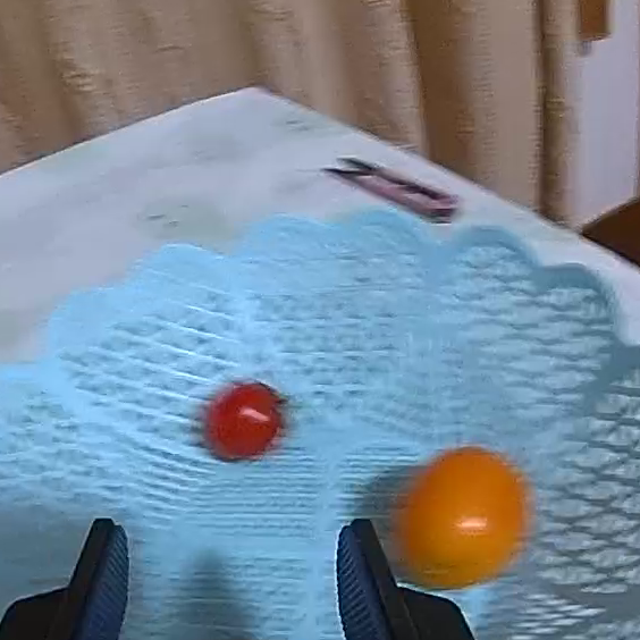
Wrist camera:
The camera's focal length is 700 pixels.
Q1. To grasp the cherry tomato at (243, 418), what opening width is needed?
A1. 2.6 cm

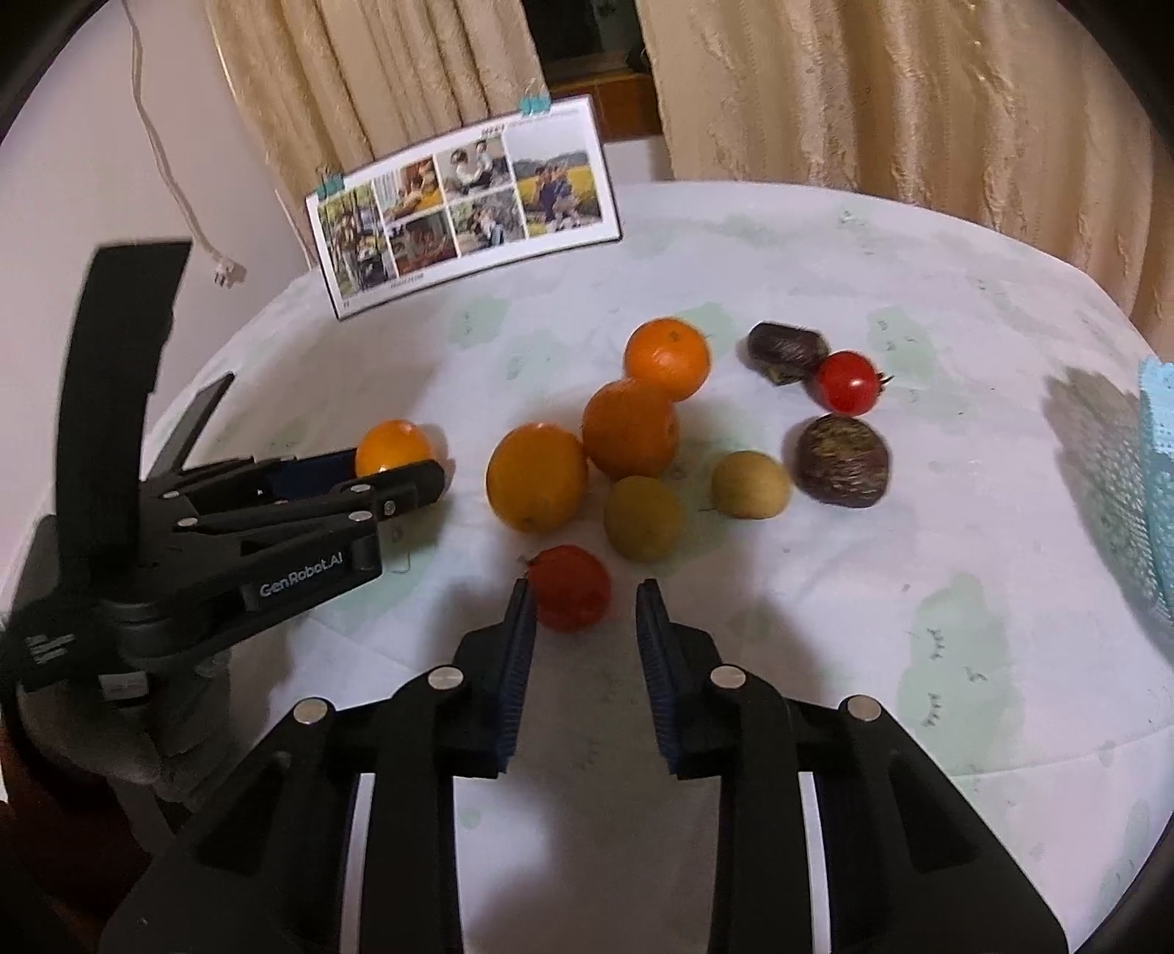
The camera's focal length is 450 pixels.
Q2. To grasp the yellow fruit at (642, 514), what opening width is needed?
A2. 2.7 cm

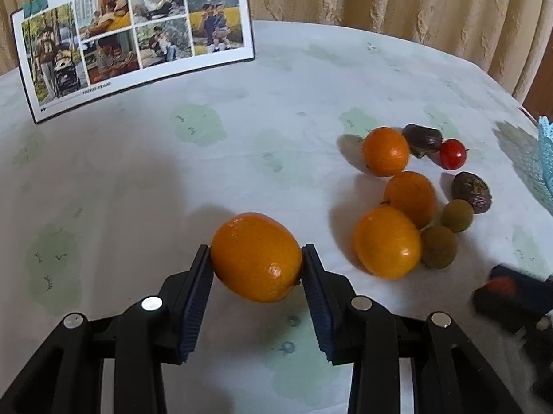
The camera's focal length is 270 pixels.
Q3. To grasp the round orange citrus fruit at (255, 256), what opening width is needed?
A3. 3.9 cm

